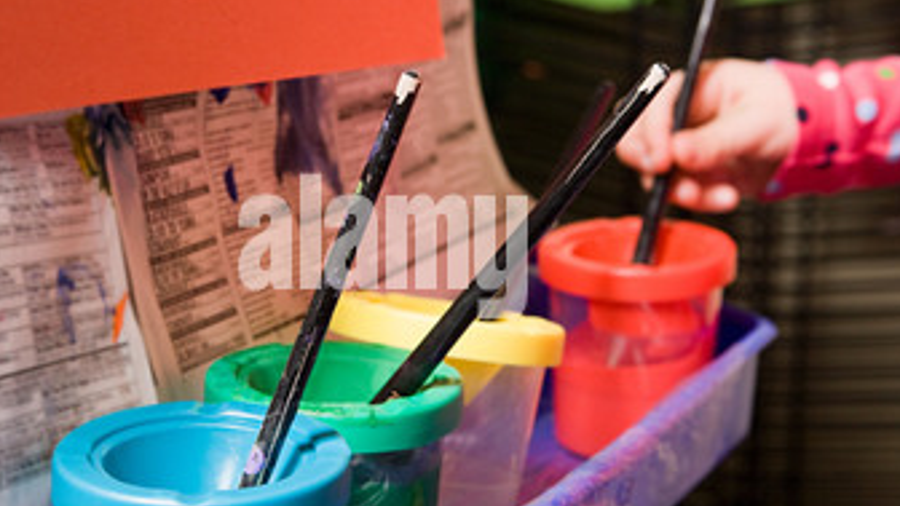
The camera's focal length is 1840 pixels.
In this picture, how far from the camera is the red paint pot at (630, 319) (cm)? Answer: 68.3 cm
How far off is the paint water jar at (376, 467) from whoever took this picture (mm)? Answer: 546 mm
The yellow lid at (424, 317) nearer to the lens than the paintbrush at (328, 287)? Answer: no
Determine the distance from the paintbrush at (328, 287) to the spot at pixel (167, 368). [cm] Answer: 10.6 cm
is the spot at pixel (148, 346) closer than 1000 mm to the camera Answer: yes
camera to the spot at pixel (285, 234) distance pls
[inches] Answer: 25.3 in
